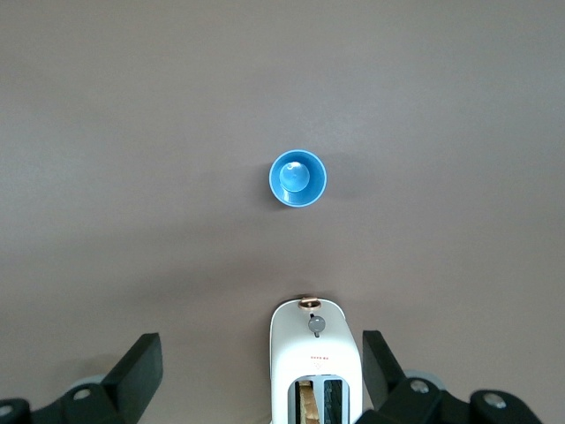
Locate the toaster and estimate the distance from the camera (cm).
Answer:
[315, 359], 45.6 cm

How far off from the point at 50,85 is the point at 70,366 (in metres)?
0.513

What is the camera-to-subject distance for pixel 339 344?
1.528ft

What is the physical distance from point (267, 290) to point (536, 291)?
49.8cm

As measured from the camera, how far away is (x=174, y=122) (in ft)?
1.900

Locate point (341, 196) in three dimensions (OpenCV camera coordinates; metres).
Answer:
(0.099, -0.030, 0.601)

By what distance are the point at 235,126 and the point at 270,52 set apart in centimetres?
13.5

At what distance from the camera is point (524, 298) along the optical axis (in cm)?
63.0

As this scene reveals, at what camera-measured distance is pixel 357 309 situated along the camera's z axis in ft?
2.071

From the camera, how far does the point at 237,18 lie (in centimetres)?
55.4

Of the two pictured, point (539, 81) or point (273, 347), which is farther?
point (539, 81)

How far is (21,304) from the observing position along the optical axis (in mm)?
626

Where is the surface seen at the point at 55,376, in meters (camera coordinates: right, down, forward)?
(-0.440, 0.313, 0.648)

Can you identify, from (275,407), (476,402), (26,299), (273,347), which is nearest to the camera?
(476,402)

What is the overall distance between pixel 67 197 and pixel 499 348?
2.767 ft

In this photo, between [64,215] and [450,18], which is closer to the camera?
[450,18]

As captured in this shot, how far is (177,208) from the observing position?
1.973 ft

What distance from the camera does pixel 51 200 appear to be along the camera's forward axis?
1.960 feet
